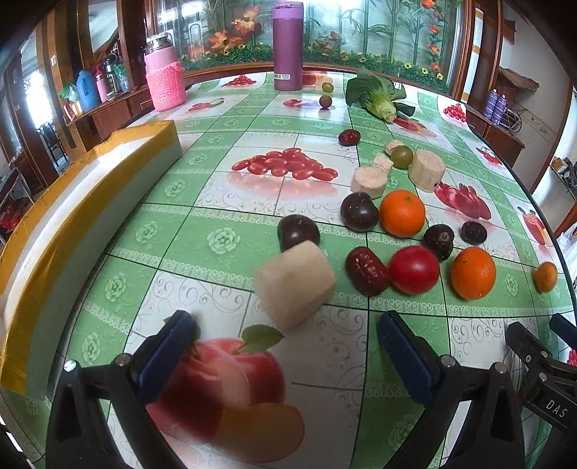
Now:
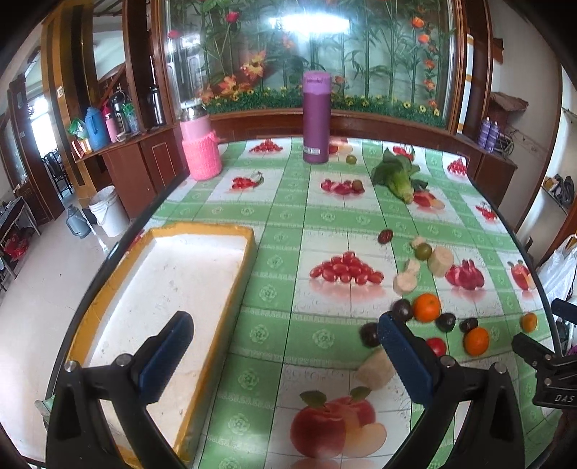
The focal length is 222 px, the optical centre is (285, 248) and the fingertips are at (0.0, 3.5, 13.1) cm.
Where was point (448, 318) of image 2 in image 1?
[440, 232]
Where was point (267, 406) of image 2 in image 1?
[122, 327]
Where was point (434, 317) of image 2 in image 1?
[415, 227]
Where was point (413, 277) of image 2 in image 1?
[381, 173]
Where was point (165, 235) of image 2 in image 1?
[106, 151]
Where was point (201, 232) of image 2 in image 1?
[132, 138]
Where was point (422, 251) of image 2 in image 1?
[398, 154]
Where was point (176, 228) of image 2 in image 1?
[112, 140]
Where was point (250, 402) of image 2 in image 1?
[107, 319]
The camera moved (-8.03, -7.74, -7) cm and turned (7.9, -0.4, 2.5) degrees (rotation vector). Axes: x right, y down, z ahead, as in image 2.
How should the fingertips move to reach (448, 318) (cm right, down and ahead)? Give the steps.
Match in image 1: (440, 232)
Lens distortion: too large to triangulate
Estimated depth ≈ 19.1 cm
Right of the camera ≈ 18.3 cm
Down from the camera ≈ 7.9 cm
Offset = (right, down, depth) - fingertips = (18.3, 7.9, 19.1) - (0.0, 3.5, 13.1) = (18.3, 4.4, 6.0) cm
Between the fingers? no
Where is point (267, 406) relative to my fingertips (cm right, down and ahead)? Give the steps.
Match in image 1: (122, 327)
Lens distortion: too large to triangulate
Estimated depth ≈ 16.5 cm
Right of the camera ≈ -1.7 cm
Down from the camera ≈ 14.4 cm
Offset = (right, down, depth) - fingertips = (-1.7, 14.4, 16.5) - (0.0, 3.5, 13.1) = (-1.7, 10.9, 3.4) cm
Between the fingers? no
